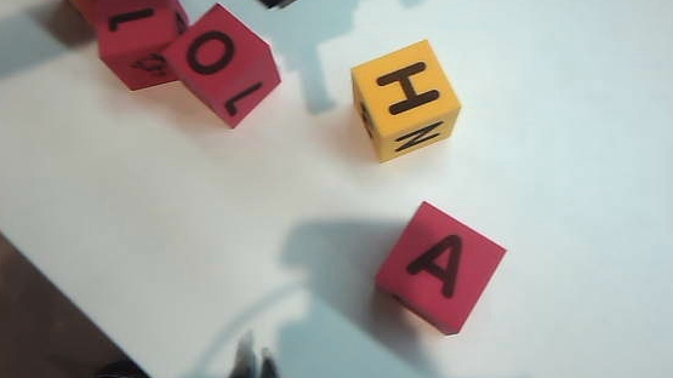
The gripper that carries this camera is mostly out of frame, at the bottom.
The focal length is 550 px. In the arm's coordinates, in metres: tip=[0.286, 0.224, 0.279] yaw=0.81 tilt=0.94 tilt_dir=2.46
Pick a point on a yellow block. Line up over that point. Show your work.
Yellow block: at (406, 99)
Spot straight below the gripper: (338, 377)
Gap right in the image: about 0.043 m
Gap up in the image: about 0.152 m
Image right, in the arm's axes = (cos(yaw), sin(yaw)) = (cos(0.81), sin(0.81)) = (0.689, 0.724)
Image up, in the arm's axes = (-sin(yaw), cos(yaw)) = (-0.724, 0.689)
Move = gap right * image right + gap up * image up = 0.043 * (0.689, 0.724) + 0.152 * (-0.724, 0.689) = (-0.080, 0.136) m
Target = tip + move = (0.286, 0.224) + (-0.080, 0.136) = (0.206, 0.360) m
Length of the move = sqrt((-0.080)^2 + 0.136^2) = 0.158 m
Lined up before the move (within 0.02 m)? 0.158 >= 0.02, so no
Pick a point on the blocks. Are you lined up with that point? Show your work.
Blocks: at (205, 53)
Spot straight below the gripper: (338, 377)
Gap right in the image: about -0.082 m
Gap up in the image: about 0.189 m
Image right, in the arm's axes = (cos(yaw), sin(yaw)) = (cos(0.81), sin(0.81)) = (0.689, 0.724)
Image up, in the arm's axes = (-sin(yaw), cos(yaw)) = (-0.724, 0.689)
Move = gap right * image right + gap up * image up = -0.082 * (0.689, 0.724) + 0.189 * (-0.724, 0.689) = (-0.193, 0.071) m
Target = tip + move = (0.286, 0.224) + (-0.193, 0.071) = (0.093, 0.295) m
Length of the move = sqrt((-0.193)^2 + 0.071^2) = 0.206 m
Lined up (within 0.02 m)? 0.206 >= 0.02, so no
